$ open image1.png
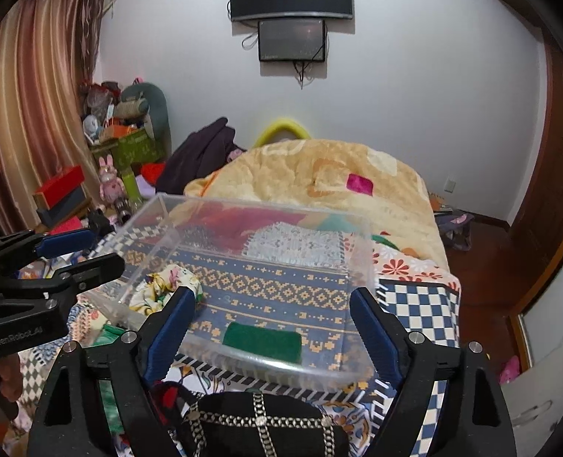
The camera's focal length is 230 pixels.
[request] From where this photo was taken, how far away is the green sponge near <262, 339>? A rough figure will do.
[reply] 17cm
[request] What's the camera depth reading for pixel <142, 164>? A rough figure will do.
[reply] 137cm
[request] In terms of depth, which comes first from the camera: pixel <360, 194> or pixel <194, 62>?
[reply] Pixel <360, 194>
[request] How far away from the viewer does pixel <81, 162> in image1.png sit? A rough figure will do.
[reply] 116cm
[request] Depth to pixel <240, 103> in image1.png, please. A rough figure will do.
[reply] 136cm
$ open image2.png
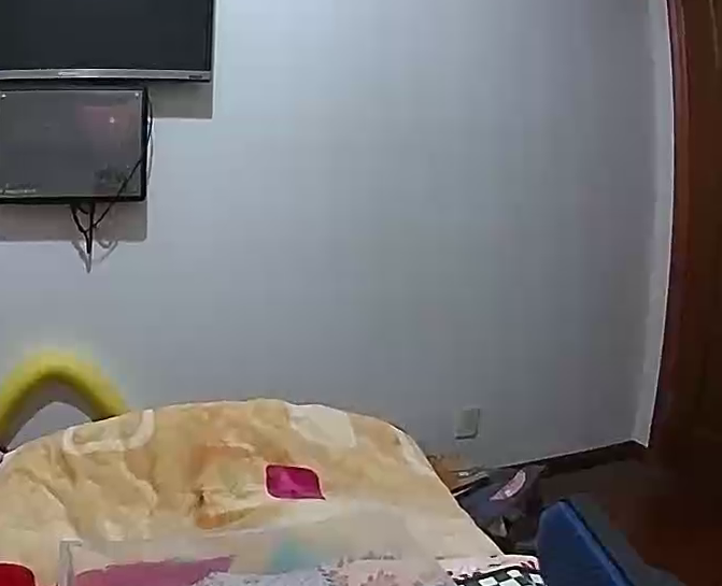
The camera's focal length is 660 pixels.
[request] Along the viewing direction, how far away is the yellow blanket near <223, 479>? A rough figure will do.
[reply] 92cm
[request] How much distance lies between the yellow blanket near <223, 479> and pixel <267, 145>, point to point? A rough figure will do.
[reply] 107cm
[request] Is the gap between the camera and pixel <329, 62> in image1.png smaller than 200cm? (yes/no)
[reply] Yes
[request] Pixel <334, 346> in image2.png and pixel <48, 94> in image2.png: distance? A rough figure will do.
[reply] 105cm
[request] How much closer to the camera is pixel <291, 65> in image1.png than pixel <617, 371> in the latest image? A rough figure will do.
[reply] 128cm
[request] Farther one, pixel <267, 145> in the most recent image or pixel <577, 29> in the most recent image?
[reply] Pixel <577, 29> in the most recent image
